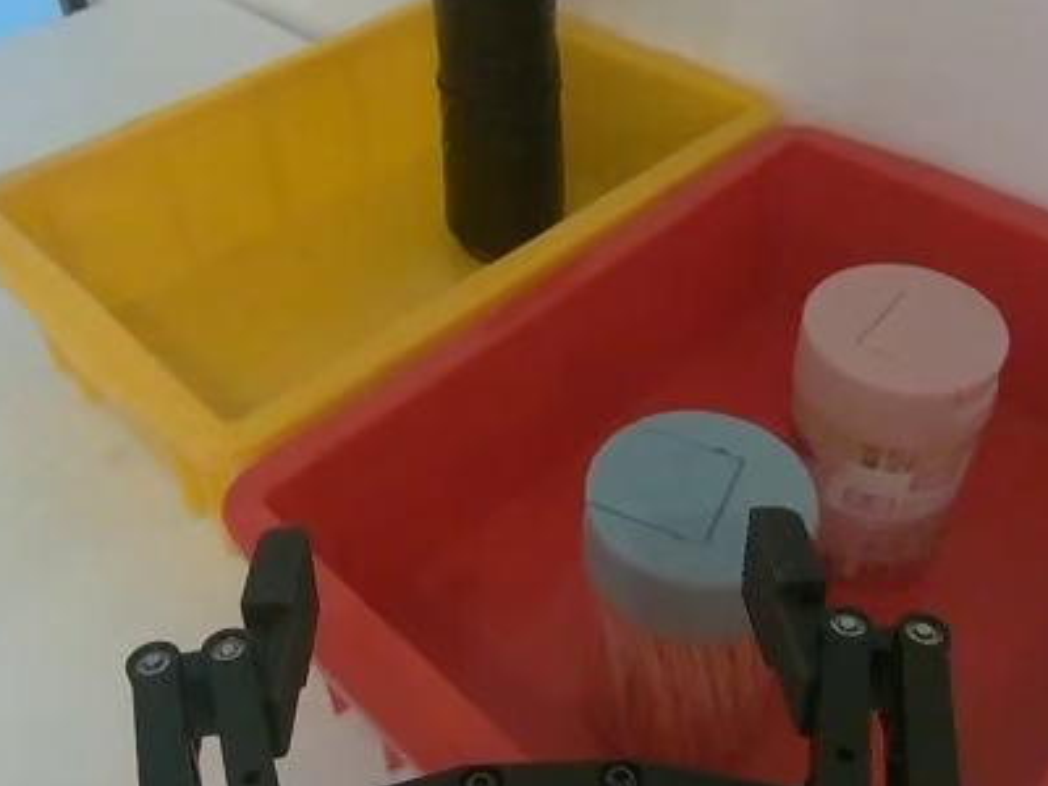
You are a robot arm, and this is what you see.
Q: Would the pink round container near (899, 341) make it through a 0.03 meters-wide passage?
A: No
